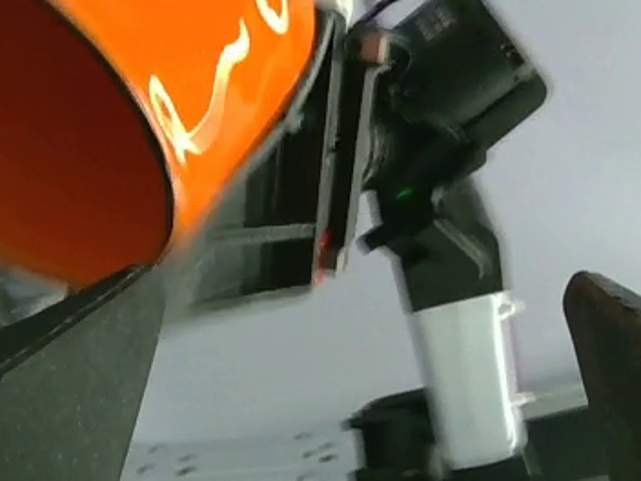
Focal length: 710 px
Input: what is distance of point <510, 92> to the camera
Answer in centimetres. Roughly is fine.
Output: 32 centimetres
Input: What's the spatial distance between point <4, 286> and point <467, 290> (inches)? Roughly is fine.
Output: 22 inches
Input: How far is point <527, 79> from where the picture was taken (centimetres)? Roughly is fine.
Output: 32 centimetres
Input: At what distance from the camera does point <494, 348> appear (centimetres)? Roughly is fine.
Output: 44 centimetres
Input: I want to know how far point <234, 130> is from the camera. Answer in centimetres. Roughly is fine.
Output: 16 centimetres
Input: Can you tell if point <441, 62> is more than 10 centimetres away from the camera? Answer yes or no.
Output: yes
